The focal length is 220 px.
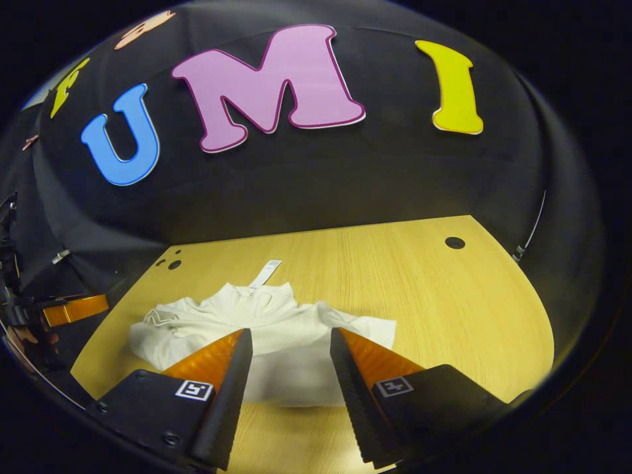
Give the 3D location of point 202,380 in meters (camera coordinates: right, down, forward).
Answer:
(-0.052, 0.080, 0.068)

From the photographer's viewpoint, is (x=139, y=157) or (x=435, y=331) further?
(x=139, y=157)

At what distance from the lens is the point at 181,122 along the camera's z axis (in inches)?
12.84

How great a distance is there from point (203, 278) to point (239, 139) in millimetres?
429

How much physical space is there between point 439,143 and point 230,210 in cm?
59.0

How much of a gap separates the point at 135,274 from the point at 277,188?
0.692 m

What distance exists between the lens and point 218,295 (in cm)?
44.1

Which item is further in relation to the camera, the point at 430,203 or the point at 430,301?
the point at 430,203

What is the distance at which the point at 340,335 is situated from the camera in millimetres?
134

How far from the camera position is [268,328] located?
0.347 metres

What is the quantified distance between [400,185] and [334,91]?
316mm

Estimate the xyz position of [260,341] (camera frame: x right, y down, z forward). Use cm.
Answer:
(-9.2, 20.8, 31.9)

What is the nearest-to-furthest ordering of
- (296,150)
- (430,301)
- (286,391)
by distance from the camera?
(286,391), (430,301), (296,150)

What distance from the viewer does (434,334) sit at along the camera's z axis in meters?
0.281

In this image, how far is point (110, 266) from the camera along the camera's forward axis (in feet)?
1.607

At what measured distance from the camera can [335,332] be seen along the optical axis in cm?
14.4

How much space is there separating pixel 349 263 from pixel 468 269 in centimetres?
29.6

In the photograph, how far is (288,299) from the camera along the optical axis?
41.2 centimetres

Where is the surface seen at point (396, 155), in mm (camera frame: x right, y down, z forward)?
(195, -217, 439)

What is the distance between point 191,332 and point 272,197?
418 millimetres

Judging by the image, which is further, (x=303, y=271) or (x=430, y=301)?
(x=303, y=271)

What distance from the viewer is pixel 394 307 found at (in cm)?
35.7

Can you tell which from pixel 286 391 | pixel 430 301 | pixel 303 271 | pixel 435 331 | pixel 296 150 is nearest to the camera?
pixel 286 391
